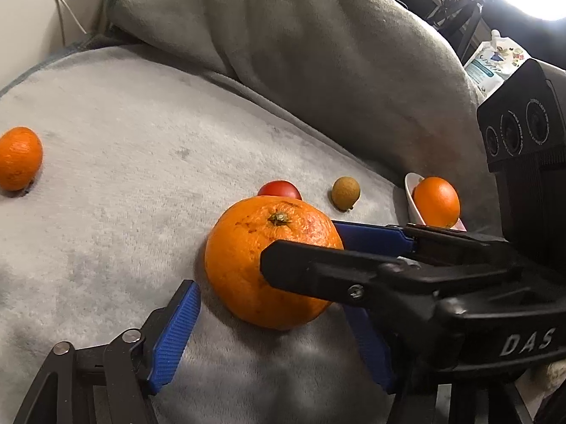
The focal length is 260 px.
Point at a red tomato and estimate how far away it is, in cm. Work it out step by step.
Location: (277, 187)
Endpoints: (261, 187), (298, 190)
Apparent span = sqrt((298 - 261)^2 + (190 - 187)^2) = 37 px
Actual span ≈ 2.5 cm
Depth = focal length * actual span / apparent span = 260 * 2.5 / 37 = 17.6 cm
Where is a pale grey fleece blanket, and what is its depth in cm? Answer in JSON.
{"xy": [152, 147], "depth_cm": 16.5}
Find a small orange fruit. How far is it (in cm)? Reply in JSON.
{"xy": [437, 200], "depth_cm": 27.0}
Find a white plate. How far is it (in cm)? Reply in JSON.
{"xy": [413, 180], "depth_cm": 32.2}
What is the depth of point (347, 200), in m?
0.226
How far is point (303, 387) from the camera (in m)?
0.118
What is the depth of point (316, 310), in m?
0.113
